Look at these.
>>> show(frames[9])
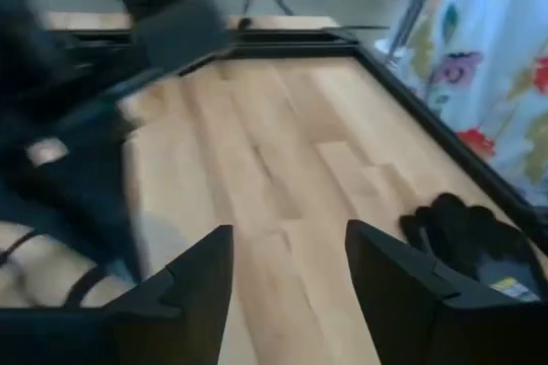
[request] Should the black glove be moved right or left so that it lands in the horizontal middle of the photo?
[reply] left
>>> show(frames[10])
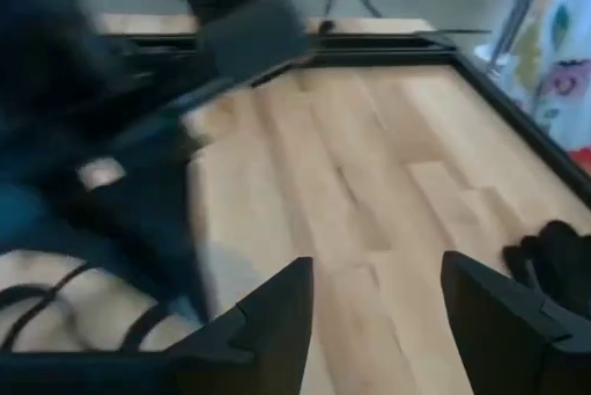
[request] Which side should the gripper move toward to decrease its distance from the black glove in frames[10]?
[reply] right
